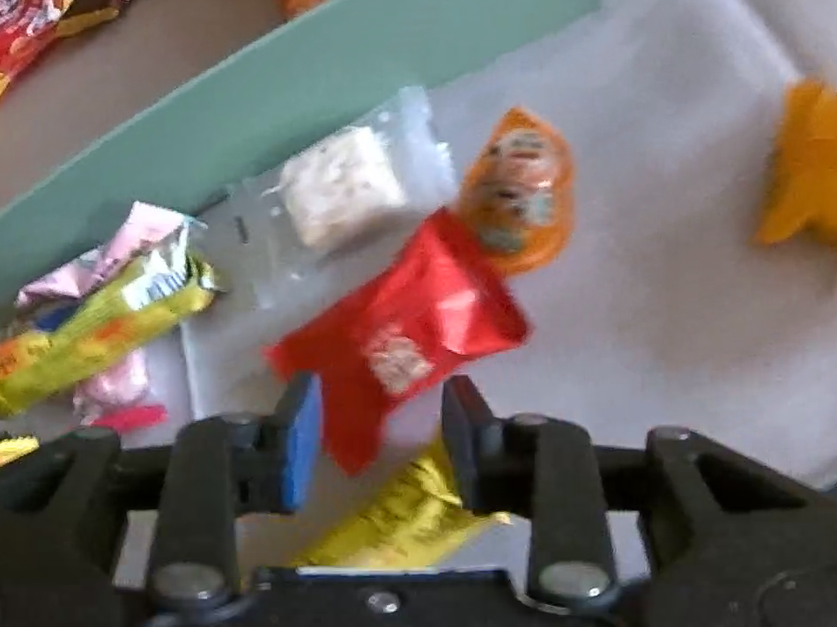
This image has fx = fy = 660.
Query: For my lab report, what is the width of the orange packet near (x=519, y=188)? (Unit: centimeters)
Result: 3.6 cm.
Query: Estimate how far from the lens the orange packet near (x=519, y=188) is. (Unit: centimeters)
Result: 18.7 cm.
